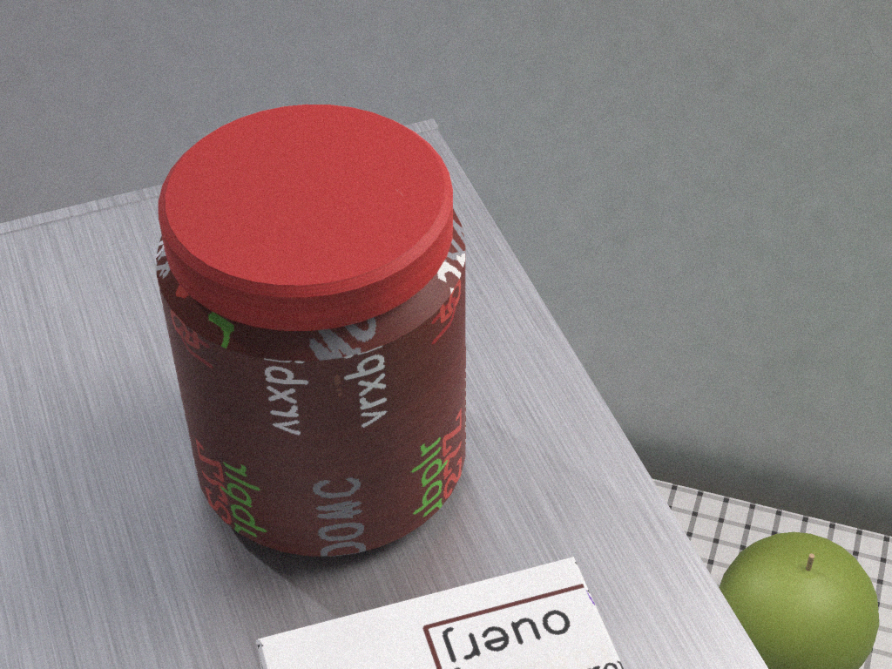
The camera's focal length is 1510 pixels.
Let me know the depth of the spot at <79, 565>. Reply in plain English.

About 41.8 cm.

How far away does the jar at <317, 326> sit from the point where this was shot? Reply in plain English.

The camera is 35.3 cm from the jar at <317, 326>.

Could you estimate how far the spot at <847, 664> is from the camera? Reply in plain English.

Its depth is about 69.6 cm.

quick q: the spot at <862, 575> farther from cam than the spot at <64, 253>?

Yes

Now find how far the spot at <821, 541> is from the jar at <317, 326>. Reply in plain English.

Looks like 43.1 cm.

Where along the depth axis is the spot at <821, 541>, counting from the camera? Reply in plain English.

The camera is 71.7 cm from the spot at <821, 541>.

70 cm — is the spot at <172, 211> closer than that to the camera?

Yes

